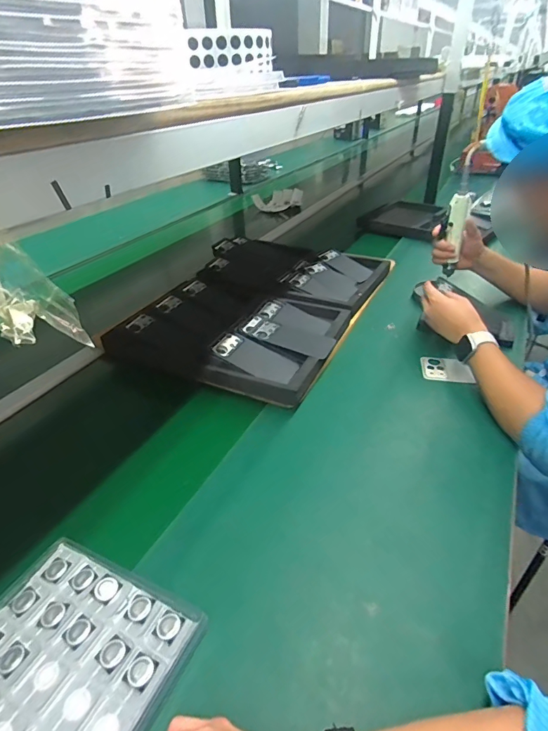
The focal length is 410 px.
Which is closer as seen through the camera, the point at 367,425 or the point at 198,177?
the point at 367,425

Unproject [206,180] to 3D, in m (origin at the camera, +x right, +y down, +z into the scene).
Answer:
(-0.364, -0.991, 2.196)

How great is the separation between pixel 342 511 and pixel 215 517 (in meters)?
0.16

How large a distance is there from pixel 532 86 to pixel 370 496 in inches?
24.74

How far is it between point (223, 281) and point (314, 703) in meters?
0.81

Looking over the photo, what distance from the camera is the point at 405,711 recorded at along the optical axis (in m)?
0.37

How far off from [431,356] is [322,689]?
609mm

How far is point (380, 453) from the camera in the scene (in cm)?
60.6

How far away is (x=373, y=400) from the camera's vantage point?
2.297 feet

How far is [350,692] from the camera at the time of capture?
381 mm

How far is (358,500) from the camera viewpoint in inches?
20.71

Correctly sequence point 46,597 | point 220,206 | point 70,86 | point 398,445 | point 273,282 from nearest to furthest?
point 70,86 → point 46,597 → point 398,445 → point 273,282 → point 220,206

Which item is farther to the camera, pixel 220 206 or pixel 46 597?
pixel 220 206

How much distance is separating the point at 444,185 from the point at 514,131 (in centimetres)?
121.7

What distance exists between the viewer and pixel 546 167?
743 mm

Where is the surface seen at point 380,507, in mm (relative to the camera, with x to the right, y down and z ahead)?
(137, 182, 524)

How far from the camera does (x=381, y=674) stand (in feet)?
1.28

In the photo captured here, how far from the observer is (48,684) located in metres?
0.39

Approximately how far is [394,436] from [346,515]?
0.609 ft

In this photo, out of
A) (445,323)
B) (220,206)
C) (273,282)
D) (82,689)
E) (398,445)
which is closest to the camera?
(82,689)

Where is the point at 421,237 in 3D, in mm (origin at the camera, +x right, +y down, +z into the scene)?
(481, -419, 1336)

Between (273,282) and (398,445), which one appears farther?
(273,282)

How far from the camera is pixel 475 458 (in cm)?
61.1
